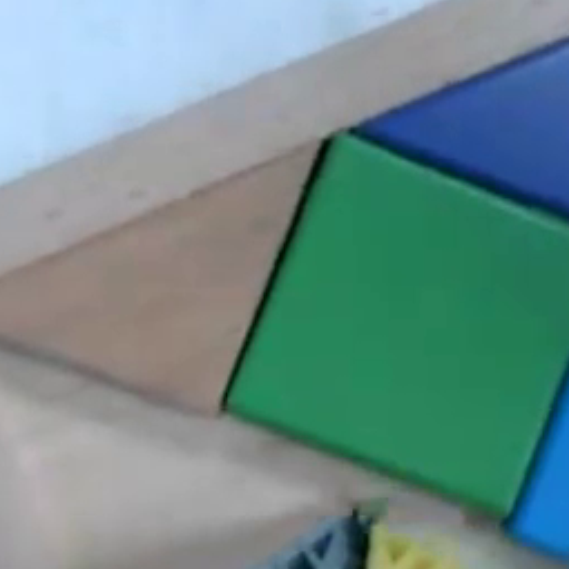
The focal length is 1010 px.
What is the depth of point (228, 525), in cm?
12.3
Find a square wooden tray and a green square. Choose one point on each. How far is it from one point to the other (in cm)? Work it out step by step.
Square wooden tray: pixel (271, 126), depth ≈ 12.1 cm
Green square: pixel (425, 331), depth ≈ 11.9 cm
Gap in the image plane ≈ 3.1 cm
Depth gap = 12.1 − 11.9 = 0.2 cm
Distance = √(gap in the image plane² + depth gap²) = √(3.1² + 0.2²) = 3.1 cm
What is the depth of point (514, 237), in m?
0.120
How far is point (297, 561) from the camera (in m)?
0.111
